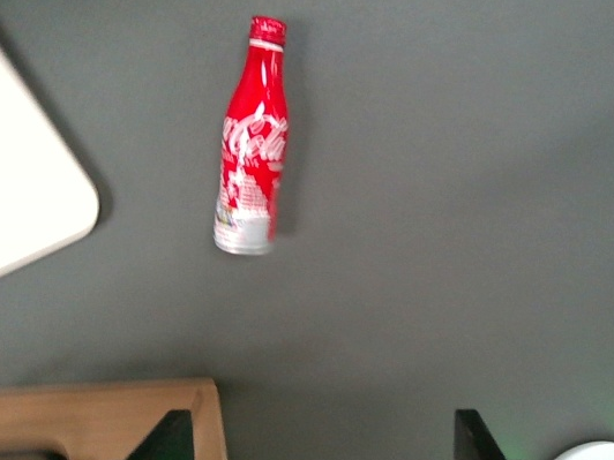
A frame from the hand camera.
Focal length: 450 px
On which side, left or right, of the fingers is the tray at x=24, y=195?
For the tray at x=24, y=195, it's left.

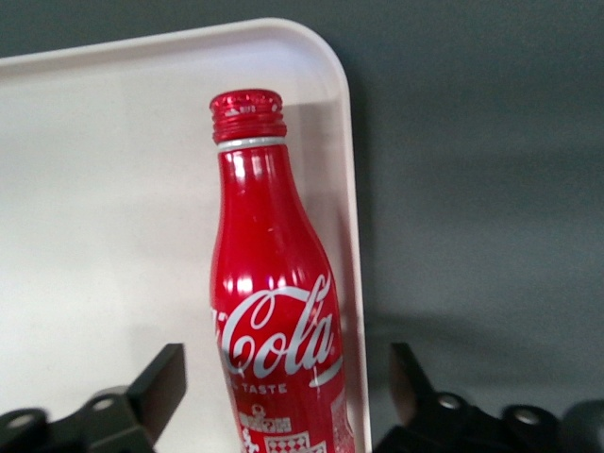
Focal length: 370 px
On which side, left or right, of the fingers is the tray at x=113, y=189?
For the tray at x=113, y=189, it's left.

